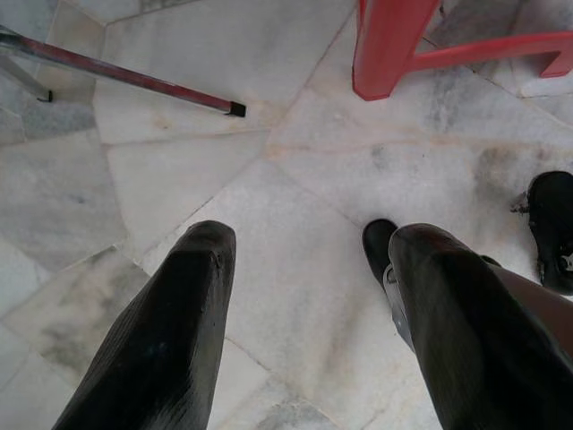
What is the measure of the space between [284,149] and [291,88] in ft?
0.35

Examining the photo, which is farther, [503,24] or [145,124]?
[145,124]

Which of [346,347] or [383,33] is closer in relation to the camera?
[383,33]

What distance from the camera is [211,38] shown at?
2.178 ft

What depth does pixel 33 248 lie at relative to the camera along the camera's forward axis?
0.75 meters

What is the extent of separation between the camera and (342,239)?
2.121ft

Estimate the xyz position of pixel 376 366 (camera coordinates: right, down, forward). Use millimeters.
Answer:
(150, 269, 645)

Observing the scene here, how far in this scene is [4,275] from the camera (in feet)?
2.53

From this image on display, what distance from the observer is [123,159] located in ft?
2.31

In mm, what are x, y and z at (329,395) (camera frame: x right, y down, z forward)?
(70, 328, 662)

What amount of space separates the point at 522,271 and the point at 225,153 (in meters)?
0.55

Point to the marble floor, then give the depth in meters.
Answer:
[178, 178], 0.688 meters

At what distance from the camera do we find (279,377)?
0.68 meters

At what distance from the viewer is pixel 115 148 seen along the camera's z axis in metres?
0.70

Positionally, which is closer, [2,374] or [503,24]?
[503,24]

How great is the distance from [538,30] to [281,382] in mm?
742

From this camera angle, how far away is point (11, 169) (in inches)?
29.57

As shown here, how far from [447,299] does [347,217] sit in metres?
0.58
